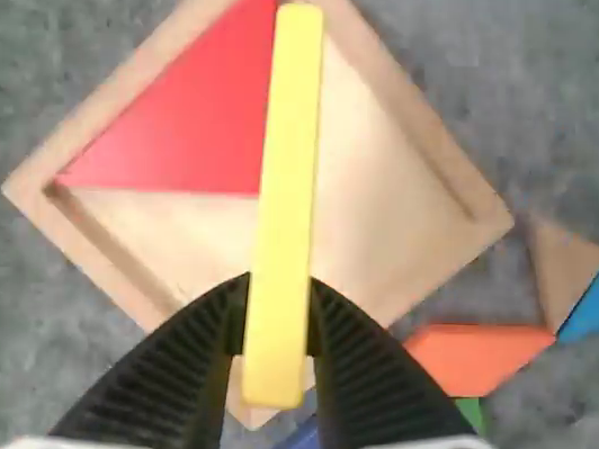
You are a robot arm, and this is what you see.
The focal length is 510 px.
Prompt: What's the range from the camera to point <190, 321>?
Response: Approx. 10.9 centimetres

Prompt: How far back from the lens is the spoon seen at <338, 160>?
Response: I can't find the spoon in this picture.

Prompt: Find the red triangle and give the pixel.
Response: <198, 110>

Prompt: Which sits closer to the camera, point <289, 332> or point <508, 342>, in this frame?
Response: Point <289, 332>

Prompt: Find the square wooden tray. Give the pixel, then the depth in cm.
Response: <389, 205>, 18.0 centimetres

